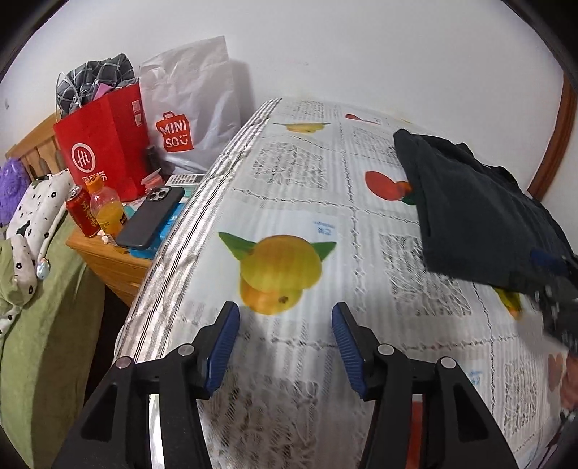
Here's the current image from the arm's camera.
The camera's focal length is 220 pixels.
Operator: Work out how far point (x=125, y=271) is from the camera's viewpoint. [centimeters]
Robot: The camera is 36.4 cm from point (x=125, y=271).
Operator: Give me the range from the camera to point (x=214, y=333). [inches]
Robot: It's roughly 3.5 in from the lens.
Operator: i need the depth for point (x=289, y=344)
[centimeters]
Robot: It's 11.6 cm away.
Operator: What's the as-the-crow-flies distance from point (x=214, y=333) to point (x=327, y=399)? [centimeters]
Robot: I get 6.8 cm.
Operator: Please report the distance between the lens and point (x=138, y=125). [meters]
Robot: It's roughly 0.357 m from the lens.
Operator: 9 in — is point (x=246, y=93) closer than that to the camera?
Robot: No.
